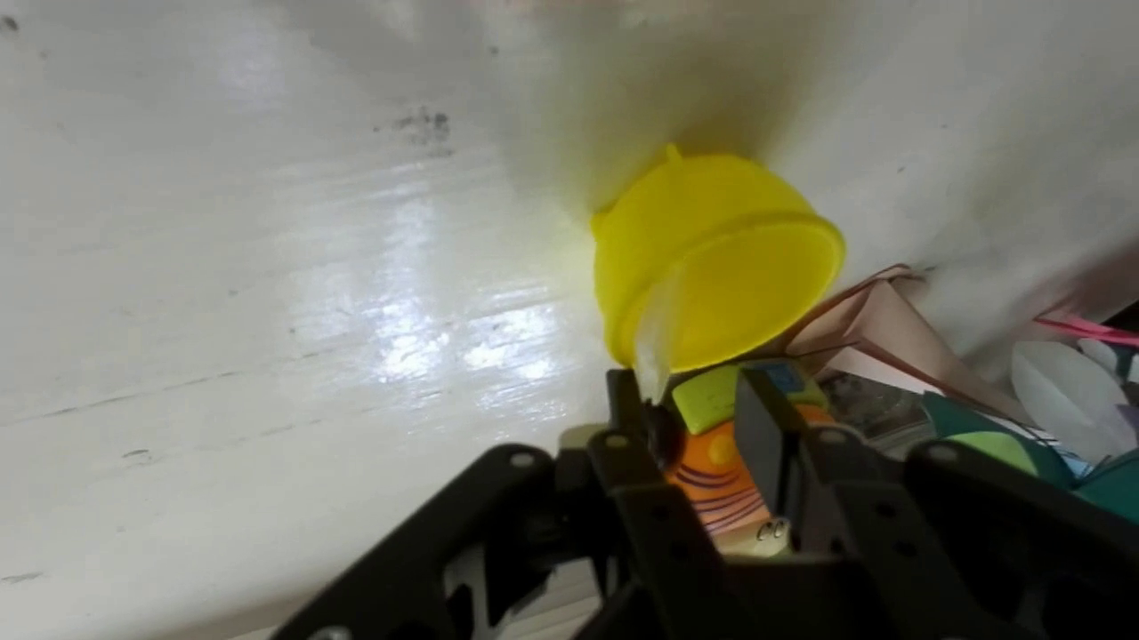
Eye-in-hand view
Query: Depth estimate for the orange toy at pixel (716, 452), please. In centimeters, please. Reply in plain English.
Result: The distance between the lens and the orange toy at pixel (716, 452) is 24.9 cm.
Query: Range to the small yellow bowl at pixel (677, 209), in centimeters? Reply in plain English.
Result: The camera sees the small yellow bowl at pixel (677, 209) at a depth of 13.5 cm.
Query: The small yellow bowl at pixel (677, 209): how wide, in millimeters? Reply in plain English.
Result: The physical width of the small yellow bowl at pixel (677, 209) comes out to 52 mm.
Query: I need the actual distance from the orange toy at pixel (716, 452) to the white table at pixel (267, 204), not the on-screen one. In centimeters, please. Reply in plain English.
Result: A string stretched from the orange toy at pixel (716, 452) to the white table at pixel (267, 204) would measure 18.2 cm.
